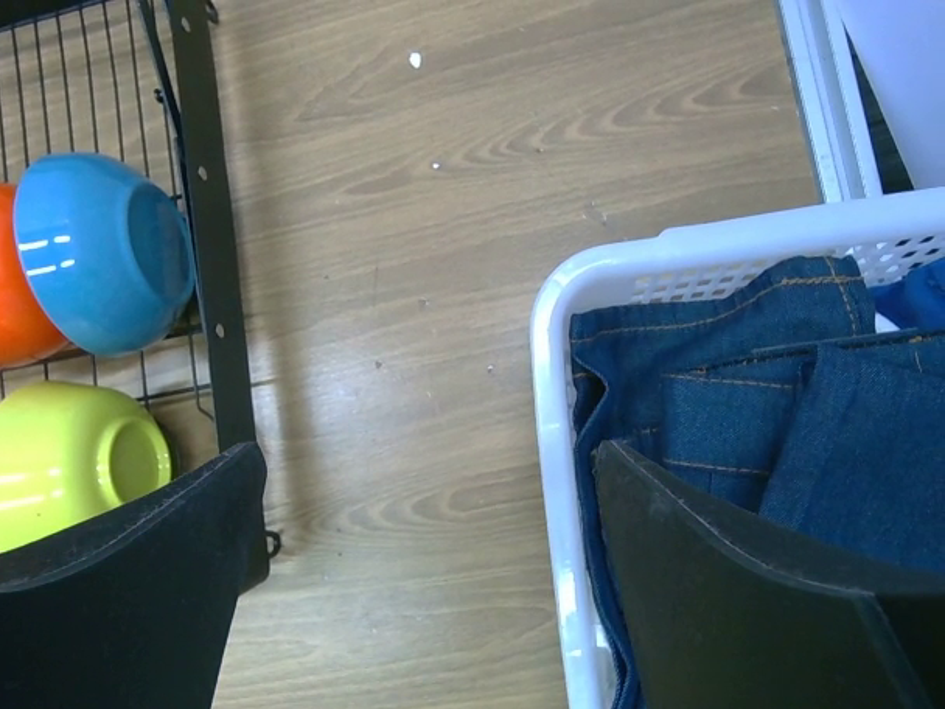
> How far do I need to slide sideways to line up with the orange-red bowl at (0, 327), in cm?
Left by 24.2cm
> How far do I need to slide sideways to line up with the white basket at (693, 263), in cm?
Right by 11.4cm
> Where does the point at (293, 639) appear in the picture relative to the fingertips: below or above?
Below
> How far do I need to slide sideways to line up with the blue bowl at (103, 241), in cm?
Left by 17.0cm
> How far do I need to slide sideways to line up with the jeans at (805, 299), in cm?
Right by 15.9cm
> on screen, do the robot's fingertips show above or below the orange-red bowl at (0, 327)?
Below
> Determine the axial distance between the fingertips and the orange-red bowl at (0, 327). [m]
0.156m
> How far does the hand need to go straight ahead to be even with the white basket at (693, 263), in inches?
5.1in
